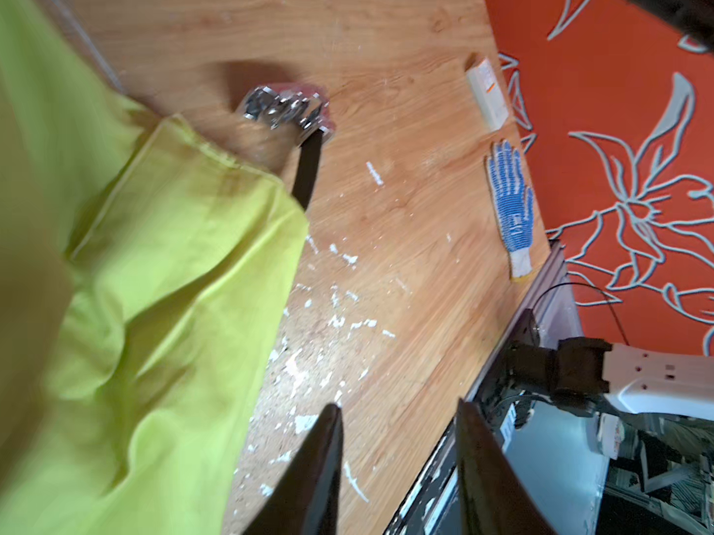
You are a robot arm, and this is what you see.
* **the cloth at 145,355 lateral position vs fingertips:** Left 10.6 cm
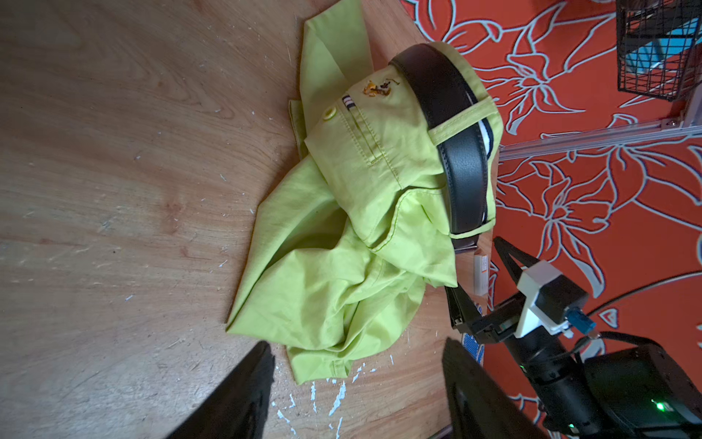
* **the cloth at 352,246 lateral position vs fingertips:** Left 0.2 cm
